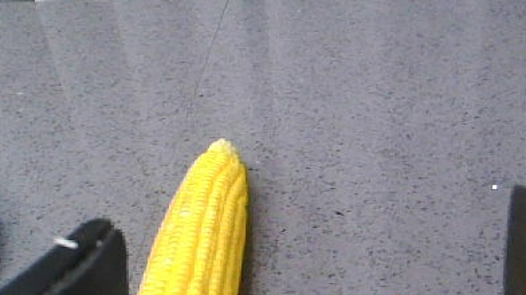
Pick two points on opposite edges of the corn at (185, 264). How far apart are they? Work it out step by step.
Actual size: about 4.8 cm
Edges: (149, 258), (239, 274)
Size in pixels = sqrt((239 - 149)^2 + (274 - 258)^2) = 91 px
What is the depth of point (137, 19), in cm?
70.7
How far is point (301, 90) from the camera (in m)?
0.565
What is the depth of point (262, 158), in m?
0.487
